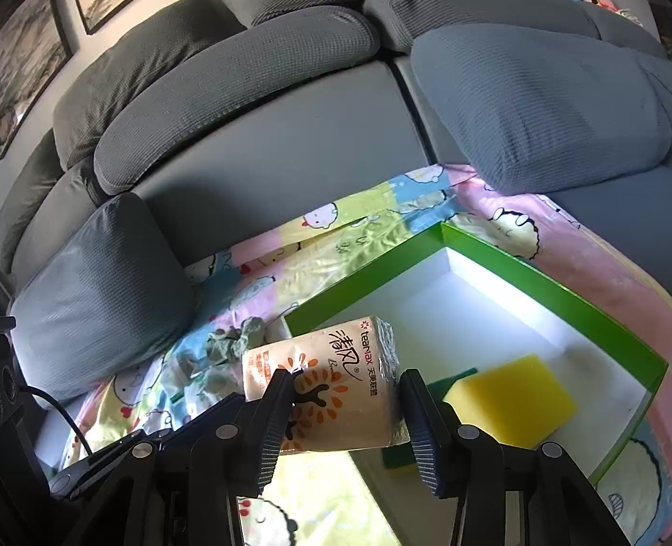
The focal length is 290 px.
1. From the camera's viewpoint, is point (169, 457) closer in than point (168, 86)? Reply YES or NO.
YES.
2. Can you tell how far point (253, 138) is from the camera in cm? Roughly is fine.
56 cm.
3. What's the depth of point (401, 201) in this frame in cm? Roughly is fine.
56 cm.
